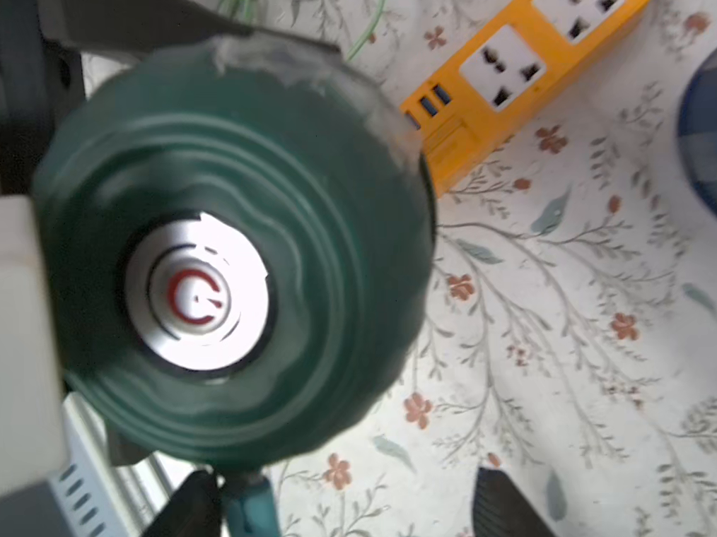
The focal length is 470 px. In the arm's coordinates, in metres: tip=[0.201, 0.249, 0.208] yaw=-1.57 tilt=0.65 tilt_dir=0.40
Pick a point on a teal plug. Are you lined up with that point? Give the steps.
Teal plug: pixel (251, 523)
Where the gripper would land if it went straight down: (443, 365)
Gap right in the picture ≈ -0.019 m
Gap up in the picture ≈ -0.004 m
Picture right, in the arm's axes = (cos(yaw), sin(yaw)) = (cos(-1.57), sin(-1.57)) = (0.001, -1.000)
Picture up, in the arm's axes = (-sin(yaw), cos(yaw)) = (1.000, 0.001)
Move = gap right * picture right + gap up * picture up = -0.019 * (0.001, -1.000) + (-0.004) * (1.000, 0.001) = (-0.004, 0.019) m
Target = tip + move = (0.201, 0.249) + (-0.004, 0.019) = (0.197, 0.268) m
Distance to move = sqrt((-0.004)^2 + 0.019^2) = 0.019 m
Lined up (within 0.02 m)? 0.019 < 0.02, so yes
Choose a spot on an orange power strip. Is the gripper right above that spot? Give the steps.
Orange power strip: pixel (534, 56)
Where the gripper would land if it went straight down: (443, 365)
Gap right in the picture ≈ 0.055 m
Gap up in the picture ≈ 0.158 m
Picture right, in the arm's axes = (cos(yaw), sin(yaw)) = (cos(-1.57), sin(-1.57)) = (0.001, -1.000)
Picture up, in the arm's axes = (-sin(yaw), cos(yaw)) = (1.000, 0.001)
Move = gap right * picture right + gap up * picture up = 0.055 * (0.001, -1.000) + 0.158 * (1.000, 0.001) = (0.158, -0.055) m
Target = tip + move = (0.201, 0.249) + (0.158, -0.055) = (0.359, 0.194) m
Distance to move = sqrt(0.158^2 + (-0.055)^2) = 0.167 m
Lined up (within 0.02 m)? 0.167 >= 0.02, so no
